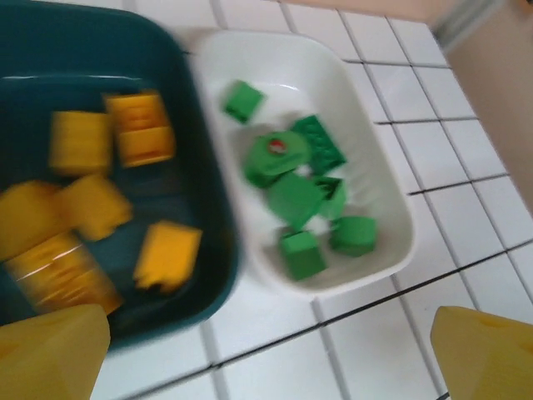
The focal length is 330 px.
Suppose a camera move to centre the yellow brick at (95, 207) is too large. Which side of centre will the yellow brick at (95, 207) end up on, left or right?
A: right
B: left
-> A: right
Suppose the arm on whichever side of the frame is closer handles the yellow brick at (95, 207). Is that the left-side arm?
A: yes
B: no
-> A: yes
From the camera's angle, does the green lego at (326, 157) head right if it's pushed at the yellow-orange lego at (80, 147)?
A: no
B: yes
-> A: no
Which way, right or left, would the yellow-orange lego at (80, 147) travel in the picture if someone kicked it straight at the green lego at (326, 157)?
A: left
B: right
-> B: right
